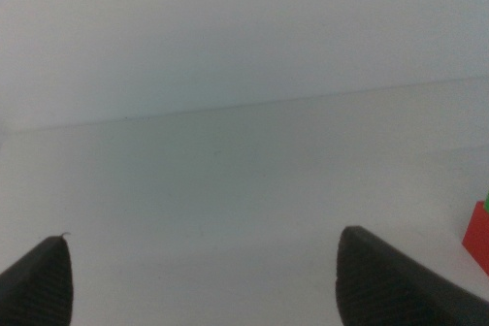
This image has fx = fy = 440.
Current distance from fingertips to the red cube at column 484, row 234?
Around 0.340 meters

